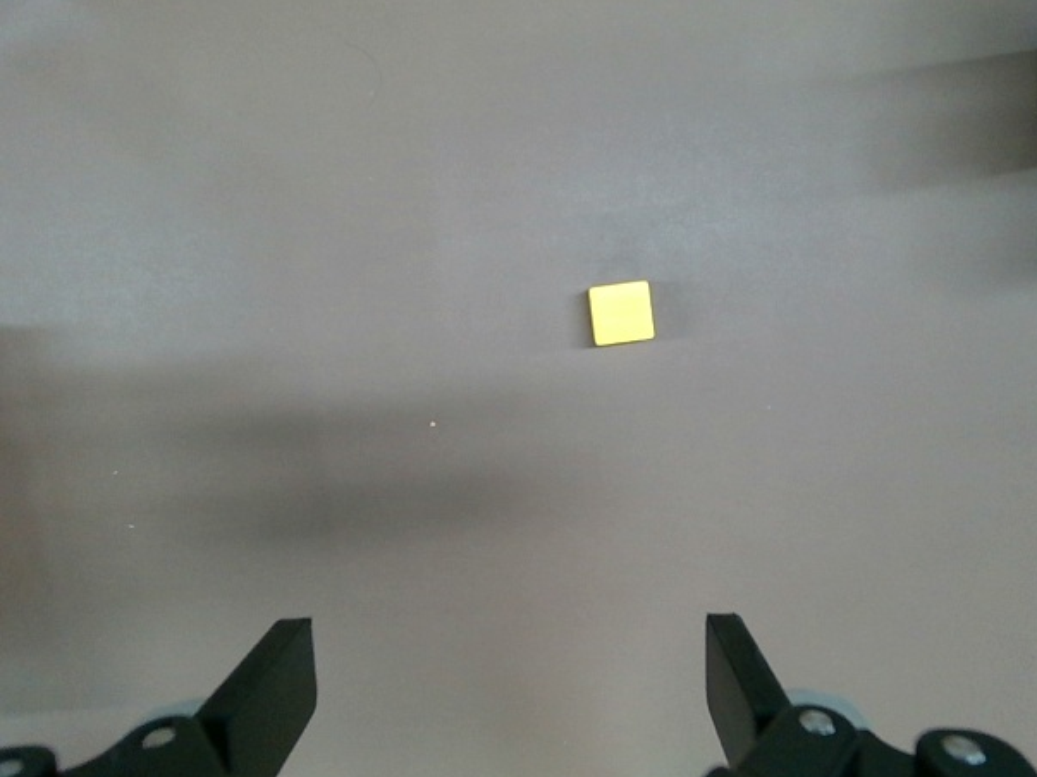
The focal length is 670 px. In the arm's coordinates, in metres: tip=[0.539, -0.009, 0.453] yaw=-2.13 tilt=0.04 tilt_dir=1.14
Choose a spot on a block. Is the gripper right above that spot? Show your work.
Block: at (621, 313)
Spot straight below the gripper: (560, 390)
Gap right in the picture ≈ 0.054 m
Gap up in the picture ≈ 0.070 m
Picture right, in the arm's axes = (cos(yaw), sin(yaw)) = (cos(-2.13), sin(-2.13)) = (-0.531, -0.848)
Picture up, in the arm's axes = (-sin(yaw), cos(yaw)) = (0.848, -0.531)
Move = gap right × picture right + gap up × picture up = 0.054 × (-0.531, -0.848) + 0.070 × (0.848, -0.531) = (0.031, -0.083) m
Goal = tip + move = (0.539, -0.009) + (0.031, -0.083) = (0.570, -0.092) m
Distance to move = √(0.031² + (-0.083)²) = 0.089 m
Lined up (within 0.02 m)? 0.089 ≥ 0.02, so no
